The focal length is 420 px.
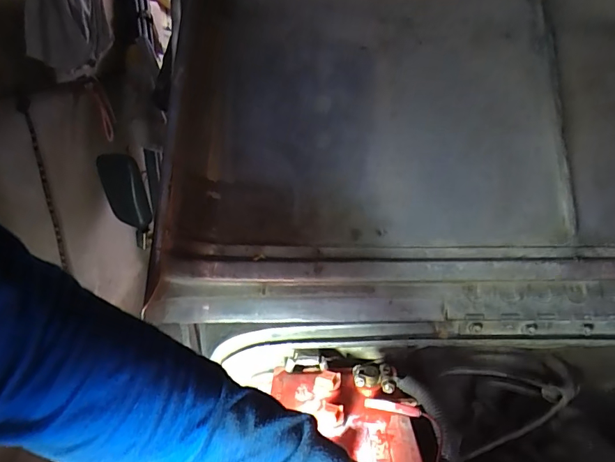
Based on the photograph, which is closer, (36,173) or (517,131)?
(517,131)

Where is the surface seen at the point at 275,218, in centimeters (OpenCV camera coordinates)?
(-4.7, -1.8, 62.1)

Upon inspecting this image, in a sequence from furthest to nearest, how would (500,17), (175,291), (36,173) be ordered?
(36,173), (500,17), (175,291)

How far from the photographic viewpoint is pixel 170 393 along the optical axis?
28.3 cm

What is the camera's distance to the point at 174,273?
1.702 feet

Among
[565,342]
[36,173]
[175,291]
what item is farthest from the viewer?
[36,173]

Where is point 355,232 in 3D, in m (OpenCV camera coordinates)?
(0.071, 0.002, 0.625)

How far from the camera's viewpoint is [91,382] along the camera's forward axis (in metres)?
0.265

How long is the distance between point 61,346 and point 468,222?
546mm

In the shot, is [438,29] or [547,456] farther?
[438,29]

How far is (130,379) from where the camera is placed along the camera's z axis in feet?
0.893

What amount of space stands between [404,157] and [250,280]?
1.007ft

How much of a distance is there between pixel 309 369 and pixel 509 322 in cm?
29.4

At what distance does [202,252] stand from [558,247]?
0.512 metres

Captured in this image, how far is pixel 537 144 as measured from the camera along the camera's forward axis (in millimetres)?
643

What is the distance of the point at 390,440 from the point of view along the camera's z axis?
1.537ft

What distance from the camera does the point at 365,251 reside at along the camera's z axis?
0.616m

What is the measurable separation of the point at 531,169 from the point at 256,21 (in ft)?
1.955

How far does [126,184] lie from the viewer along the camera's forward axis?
0.860 meters

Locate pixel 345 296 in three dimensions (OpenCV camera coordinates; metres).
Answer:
(0.055, 0.095, 0.610)

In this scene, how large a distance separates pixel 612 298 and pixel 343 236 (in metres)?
0.391

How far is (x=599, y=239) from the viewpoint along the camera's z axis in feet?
2.013

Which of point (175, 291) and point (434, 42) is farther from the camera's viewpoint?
point (434, 42)
